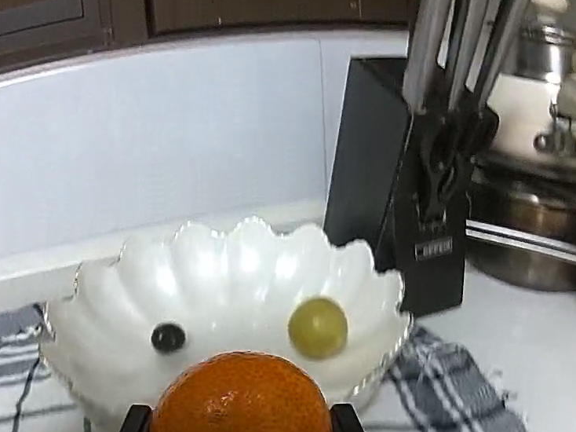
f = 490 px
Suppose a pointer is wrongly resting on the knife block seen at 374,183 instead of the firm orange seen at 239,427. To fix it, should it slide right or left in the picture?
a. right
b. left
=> b
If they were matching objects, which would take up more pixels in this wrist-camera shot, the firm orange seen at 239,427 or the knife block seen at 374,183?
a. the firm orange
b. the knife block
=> a
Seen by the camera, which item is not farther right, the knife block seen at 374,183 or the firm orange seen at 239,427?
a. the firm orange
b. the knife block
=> a
